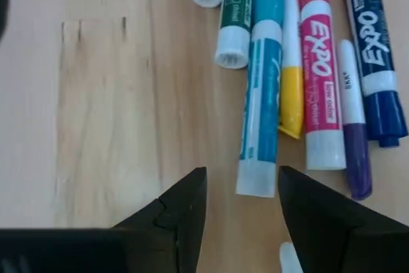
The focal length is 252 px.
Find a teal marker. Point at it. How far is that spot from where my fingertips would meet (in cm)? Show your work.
Where the fingertips would meet: pixel (245, 179), depth ≈ 11.0 cm
Teal marker: pixel (259, 117), depth ≈ 12.2 cm
Forward = object depth − fingertip depth = 12.2 − 11.0 = 1.2 cm
Right of the fingertips ≈ 0.8 cm
Down from the fingertips ≈ -2.8 cm
Total distance = √(forward² + right² + down²) = √(1.2² + 0.8² + (-2.8)²) = 3.1 cm
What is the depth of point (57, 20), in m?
0.152
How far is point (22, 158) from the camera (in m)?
0.133
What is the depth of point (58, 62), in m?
0.146
